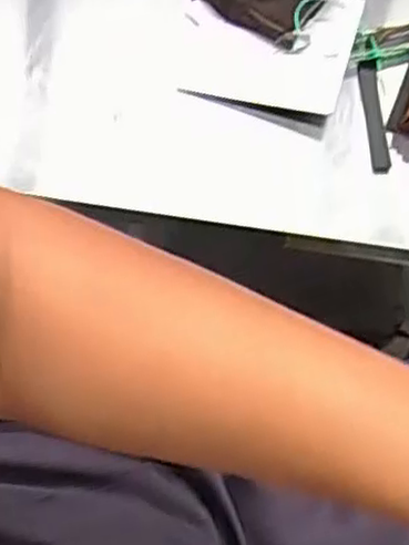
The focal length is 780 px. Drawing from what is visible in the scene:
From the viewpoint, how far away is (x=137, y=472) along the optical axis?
40.7 centimetres

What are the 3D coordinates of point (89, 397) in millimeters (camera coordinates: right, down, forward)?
(-39, 43, 261)

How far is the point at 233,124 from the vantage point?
71.7 centimetres

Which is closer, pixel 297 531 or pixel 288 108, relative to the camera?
pixel 297 531

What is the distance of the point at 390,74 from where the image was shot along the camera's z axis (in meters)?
0.75

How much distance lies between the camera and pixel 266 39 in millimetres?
715

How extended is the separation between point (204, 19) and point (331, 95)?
0.14 metres

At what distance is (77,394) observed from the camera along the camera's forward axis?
26.1 cm

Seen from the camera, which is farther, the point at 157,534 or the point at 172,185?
the point at 172,185

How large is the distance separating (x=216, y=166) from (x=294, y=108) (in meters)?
0.08

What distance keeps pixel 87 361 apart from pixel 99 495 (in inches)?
6.50

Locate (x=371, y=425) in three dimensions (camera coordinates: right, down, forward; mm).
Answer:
(51, 47, 238)

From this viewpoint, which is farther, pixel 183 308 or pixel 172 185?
pixel 172 185

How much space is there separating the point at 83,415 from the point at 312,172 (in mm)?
473

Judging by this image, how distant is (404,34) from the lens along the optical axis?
28.98 inches

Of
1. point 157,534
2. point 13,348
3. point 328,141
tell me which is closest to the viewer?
point 13,348

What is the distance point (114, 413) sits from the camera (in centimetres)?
26.3

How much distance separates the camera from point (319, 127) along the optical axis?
709mm

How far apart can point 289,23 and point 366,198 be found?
16.5 cm

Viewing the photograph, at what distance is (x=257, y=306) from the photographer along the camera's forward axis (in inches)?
10.65

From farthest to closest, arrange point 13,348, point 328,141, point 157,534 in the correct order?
point 328,141 > point 157,534 > point 13,348

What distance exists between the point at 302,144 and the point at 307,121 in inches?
0.81

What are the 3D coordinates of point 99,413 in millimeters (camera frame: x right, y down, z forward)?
(-37, 49, 266)
